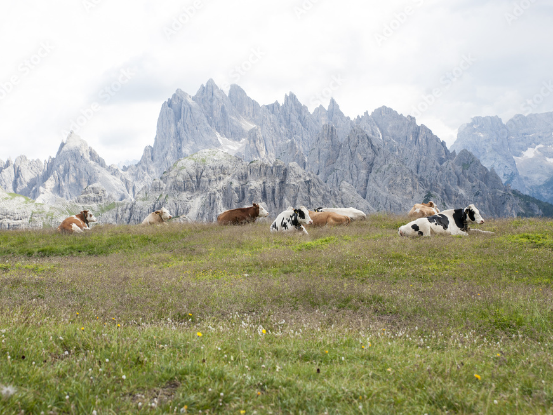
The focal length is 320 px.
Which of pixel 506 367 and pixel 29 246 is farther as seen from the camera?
pixel 29 246

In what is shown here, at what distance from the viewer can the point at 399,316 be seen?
6750 millimetres

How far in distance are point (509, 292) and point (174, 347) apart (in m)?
7.27

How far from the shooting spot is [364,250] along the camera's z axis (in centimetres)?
1261

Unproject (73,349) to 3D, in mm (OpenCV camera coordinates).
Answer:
(-2576, 1806, 3967)

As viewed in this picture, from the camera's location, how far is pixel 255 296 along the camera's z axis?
26.0ft

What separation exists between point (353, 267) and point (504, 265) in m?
4.52

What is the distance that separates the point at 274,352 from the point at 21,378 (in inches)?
115

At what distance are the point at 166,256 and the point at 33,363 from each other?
34.9ft

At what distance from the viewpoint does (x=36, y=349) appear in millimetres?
3849

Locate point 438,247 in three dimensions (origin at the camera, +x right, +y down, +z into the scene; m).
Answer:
(6.22, 1.55, 12.58)

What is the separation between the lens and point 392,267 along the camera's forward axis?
10513mm

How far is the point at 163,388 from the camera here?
3.43 m

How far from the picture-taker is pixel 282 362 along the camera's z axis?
4.03m

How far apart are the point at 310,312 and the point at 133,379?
4.26m

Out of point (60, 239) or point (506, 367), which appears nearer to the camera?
point (506, 367)

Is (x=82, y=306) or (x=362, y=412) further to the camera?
(x=82, y=306)

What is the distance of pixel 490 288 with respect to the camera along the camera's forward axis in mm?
7963

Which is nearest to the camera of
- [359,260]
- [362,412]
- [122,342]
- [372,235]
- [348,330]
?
[362,412]

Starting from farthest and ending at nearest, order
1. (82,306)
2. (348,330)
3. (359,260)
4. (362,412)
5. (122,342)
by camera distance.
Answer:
1. (359,260)
2. (82,306)
3. (348,330)
4. (122,342)
5. (362,412)

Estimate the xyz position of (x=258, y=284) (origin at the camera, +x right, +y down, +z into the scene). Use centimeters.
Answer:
(-50, 216, 896)

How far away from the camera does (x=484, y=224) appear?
731 inches

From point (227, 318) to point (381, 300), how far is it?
3.70 m
